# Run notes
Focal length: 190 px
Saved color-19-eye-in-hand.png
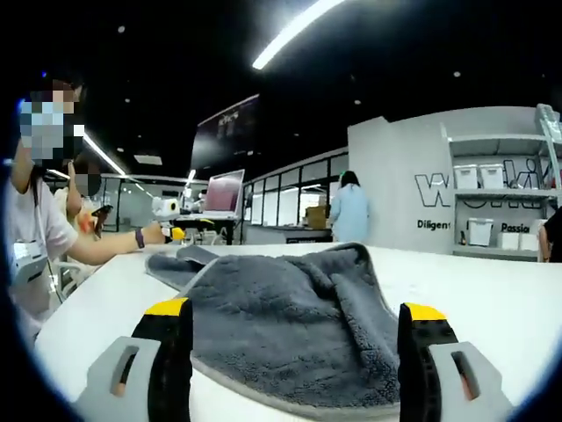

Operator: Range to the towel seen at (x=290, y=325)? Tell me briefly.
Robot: It's about 0.18 m away.
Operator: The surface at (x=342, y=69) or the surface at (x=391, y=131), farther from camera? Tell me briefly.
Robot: The surface at (x=391, y=131) is farther.
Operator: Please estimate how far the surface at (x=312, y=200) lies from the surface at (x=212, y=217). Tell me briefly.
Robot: Looks like 3.85 m.
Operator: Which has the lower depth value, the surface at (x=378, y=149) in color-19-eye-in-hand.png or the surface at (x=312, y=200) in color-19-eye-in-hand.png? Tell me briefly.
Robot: the surface at (x=378, y=149) in color-19-eye-in-hand.png
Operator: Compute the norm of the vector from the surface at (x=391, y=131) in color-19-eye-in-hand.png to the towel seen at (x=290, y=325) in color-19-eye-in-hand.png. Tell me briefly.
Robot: roughly 3.12 m
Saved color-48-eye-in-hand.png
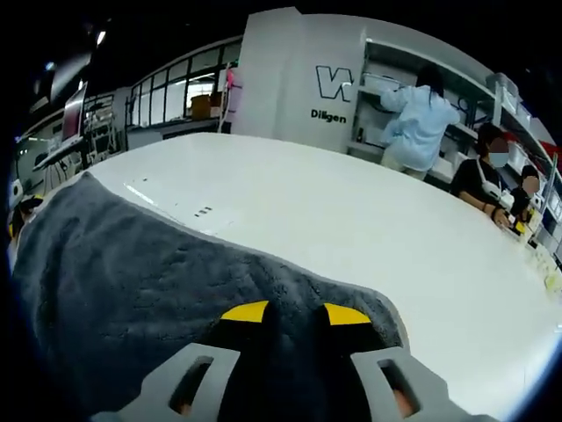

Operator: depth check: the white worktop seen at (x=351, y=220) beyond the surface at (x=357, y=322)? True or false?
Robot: True
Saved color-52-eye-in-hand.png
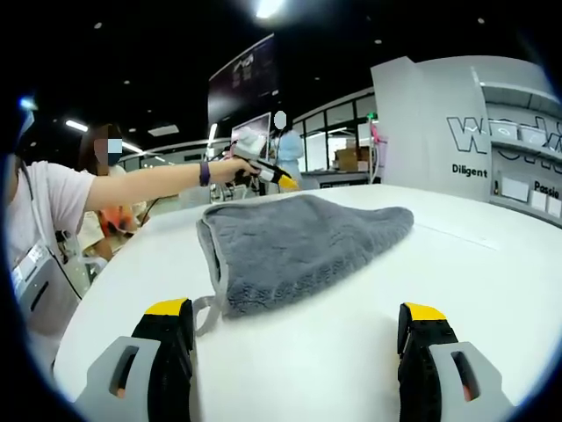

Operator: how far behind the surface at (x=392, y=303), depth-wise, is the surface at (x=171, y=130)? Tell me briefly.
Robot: Roughly 3.85 m farther from the camera.
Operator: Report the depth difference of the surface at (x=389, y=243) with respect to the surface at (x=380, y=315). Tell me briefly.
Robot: 0.11 m farther.
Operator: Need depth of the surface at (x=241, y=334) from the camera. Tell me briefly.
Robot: Somewhere near 0.11 m.
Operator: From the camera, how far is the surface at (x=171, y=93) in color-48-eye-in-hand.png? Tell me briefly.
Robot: Depth: 3.04 m.
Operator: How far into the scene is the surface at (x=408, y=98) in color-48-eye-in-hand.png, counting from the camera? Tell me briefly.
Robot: Close to 0.95 m.
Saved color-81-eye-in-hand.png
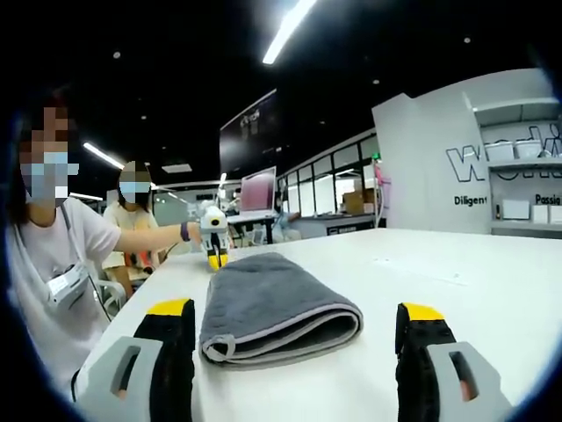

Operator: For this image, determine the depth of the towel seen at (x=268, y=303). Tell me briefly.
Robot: Approximately 0.19 m.
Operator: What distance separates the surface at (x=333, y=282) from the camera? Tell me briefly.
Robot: It's roughly 0.35 m from the lens.
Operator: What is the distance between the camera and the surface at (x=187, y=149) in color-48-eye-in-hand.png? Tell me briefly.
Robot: 0.50 m from the camera.
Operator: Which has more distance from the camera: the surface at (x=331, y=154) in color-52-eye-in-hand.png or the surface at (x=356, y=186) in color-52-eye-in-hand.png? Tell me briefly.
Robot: The surface at (x=331, y=154) in color-52-eye-in-hand.png is further away.
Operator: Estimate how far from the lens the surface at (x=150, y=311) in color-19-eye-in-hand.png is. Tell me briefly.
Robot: Somewhere near 0.07 m.
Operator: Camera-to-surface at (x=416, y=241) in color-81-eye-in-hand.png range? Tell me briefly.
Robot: Somewhere near 0.63 m.
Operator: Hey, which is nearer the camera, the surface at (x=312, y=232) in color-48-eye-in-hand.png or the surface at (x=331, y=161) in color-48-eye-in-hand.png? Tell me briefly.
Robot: The surface at (x=312, y=232) in color-48-eye-in-hand.png is closer.
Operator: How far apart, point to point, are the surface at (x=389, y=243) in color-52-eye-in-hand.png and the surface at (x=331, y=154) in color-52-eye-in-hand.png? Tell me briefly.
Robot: Roughly 4.43 m in a straight line.
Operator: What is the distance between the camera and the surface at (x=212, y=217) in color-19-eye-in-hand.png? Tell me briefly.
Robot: I'd say 0.80 m.
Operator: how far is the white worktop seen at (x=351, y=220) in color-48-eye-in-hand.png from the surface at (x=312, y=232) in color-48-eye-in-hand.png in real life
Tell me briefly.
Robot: Around 0.07 m, point to point.
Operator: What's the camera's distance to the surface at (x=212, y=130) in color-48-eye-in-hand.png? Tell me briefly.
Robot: Approximately 2.19 m.
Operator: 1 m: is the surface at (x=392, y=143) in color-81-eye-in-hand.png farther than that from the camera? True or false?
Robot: True
